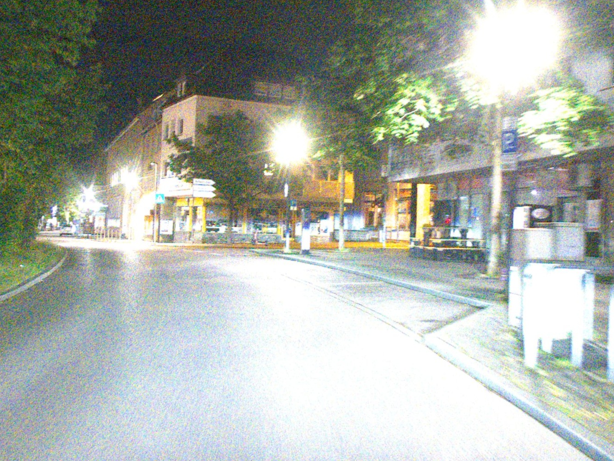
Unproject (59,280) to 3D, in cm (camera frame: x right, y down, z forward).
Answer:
(-591, 115, 1796)

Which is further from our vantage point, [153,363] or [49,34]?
[49,34]

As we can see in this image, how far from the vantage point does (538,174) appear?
2385 centimetres

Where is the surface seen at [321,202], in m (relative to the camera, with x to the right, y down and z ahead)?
(1.10, -1.96, 55.35)

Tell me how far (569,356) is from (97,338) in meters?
5.78

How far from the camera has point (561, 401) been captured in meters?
5.99

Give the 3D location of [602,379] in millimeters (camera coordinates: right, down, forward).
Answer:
(2713, 1305, 6831)

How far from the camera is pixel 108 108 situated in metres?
28.6

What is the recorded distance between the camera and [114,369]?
25.2 ft

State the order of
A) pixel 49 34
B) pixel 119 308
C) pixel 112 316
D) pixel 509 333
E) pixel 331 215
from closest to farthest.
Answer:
pixel 509 333
pixel 112 316
pixel 119 308
pixel 49 34
pixel 331 215

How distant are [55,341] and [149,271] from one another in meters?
12.1

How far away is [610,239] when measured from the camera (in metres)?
20.1

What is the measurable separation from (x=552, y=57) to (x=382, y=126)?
4751 mm

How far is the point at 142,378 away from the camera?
23.9 ft

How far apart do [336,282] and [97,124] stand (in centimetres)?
1562

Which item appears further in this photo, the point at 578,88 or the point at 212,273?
the point at 212,273

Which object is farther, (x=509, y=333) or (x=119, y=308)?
(x=119, y=308)

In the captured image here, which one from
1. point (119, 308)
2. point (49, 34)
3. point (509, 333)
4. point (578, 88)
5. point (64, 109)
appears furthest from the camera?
point (64, 109)

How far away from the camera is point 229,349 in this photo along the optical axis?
893 centimetres

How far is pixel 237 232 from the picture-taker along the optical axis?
176 feet

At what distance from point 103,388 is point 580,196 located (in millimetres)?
17750

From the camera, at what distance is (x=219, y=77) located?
5298cm

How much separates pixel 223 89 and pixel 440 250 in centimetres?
2972
